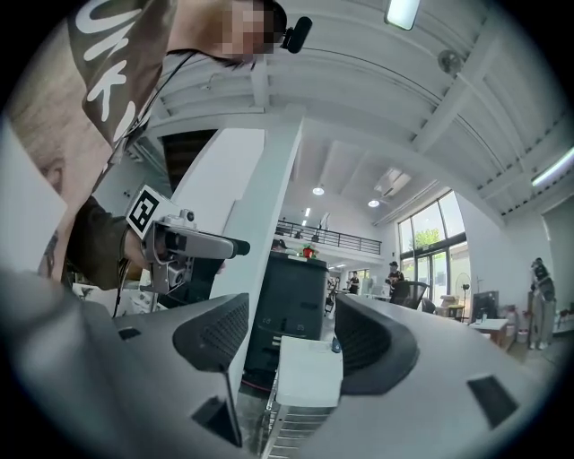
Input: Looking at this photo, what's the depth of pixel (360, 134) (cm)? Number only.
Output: 119.0
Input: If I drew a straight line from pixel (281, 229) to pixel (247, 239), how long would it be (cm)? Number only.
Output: 647.3
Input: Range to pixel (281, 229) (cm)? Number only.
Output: 718.4
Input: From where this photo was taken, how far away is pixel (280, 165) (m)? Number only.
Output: 0.873
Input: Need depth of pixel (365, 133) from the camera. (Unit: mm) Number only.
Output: 1148
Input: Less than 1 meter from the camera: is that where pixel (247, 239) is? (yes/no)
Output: yes
